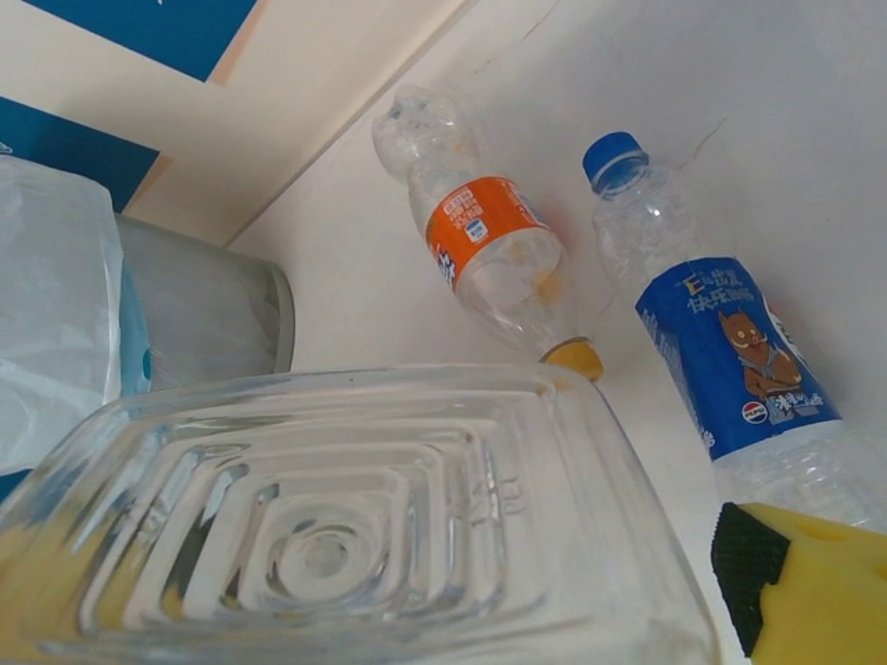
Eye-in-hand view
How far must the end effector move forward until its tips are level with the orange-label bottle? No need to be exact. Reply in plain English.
24 cm more.
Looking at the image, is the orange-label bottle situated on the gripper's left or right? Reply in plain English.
Hmm, right.
